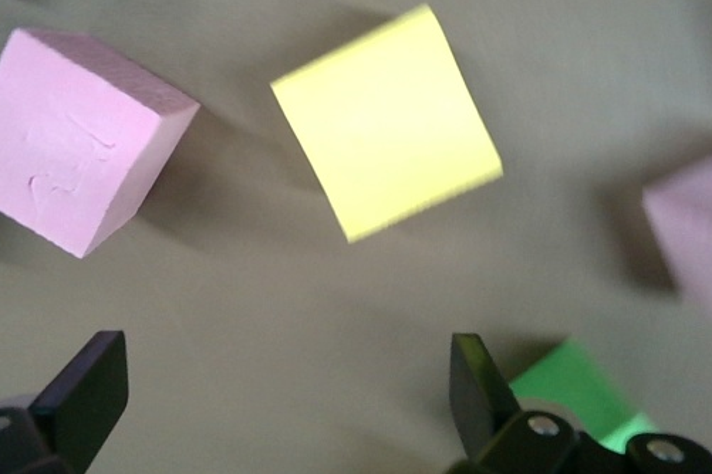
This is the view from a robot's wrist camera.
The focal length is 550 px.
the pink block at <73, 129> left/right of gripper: left
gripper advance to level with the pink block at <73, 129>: 3.5 centimetres
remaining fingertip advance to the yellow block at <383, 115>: 2.9 centimetres
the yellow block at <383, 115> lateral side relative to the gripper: right
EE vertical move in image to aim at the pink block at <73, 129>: up
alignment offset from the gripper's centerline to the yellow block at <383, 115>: right: 3.1 centimetres and up: 7.4 centimetres
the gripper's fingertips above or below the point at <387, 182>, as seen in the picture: below
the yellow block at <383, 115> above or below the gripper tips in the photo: above
